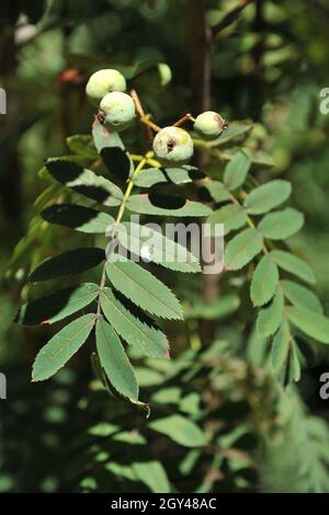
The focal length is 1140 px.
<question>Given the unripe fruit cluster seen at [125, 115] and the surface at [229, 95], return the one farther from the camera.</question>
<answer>the surface at [229, 95]</answer>
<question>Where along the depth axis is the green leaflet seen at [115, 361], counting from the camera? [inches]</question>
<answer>24.7 in</answer>
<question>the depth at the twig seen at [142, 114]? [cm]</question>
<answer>66.2 cm</answer>
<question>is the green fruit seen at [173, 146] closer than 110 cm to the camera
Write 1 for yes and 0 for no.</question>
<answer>1</answer>
